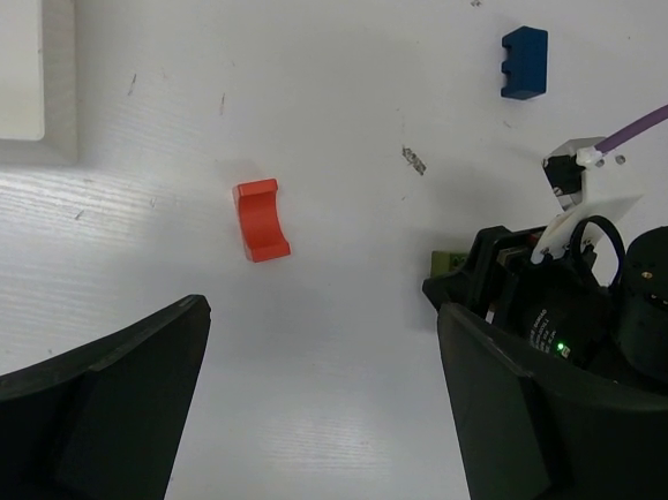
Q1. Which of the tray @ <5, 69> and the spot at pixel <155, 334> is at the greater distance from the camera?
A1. tray @ <5, 69>

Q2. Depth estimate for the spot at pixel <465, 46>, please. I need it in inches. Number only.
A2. 17.0

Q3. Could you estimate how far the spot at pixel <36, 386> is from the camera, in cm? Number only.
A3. 7.5

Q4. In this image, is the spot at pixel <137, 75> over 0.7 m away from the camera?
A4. no

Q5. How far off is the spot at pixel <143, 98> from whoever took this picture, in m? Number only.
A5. 0.334

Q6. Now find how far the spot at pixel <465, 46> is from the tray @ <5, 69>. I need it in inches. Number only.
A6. 14.7

